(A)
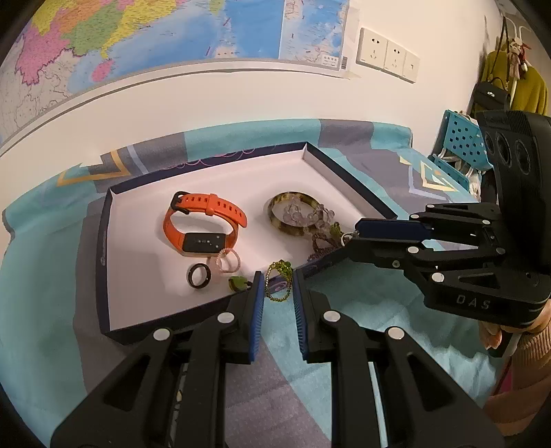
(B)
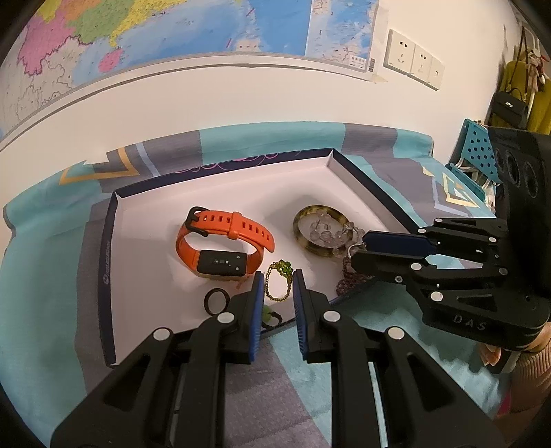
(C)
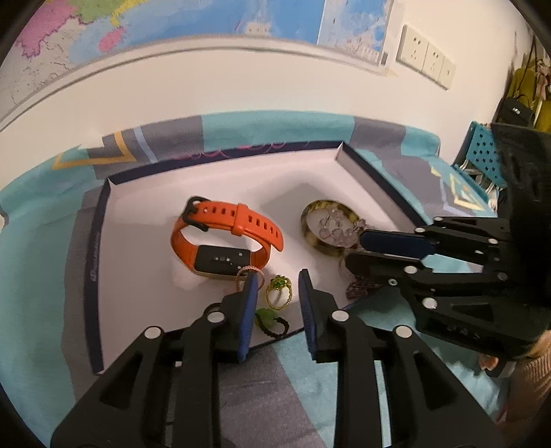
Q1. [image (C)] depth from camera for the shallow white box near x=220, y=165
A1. Depth: 22.1 cm.

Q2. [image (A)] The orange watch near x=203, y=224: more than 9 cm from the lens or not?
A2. Yes

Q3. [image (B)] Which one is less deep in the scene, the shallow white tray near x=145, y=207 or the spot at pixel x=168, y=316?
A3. The spot at pixel x=168, y=316 is closer to the camera.

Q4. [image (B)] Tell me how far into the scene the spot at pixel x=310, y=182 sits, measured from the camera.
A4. It's 27.4 cm away.

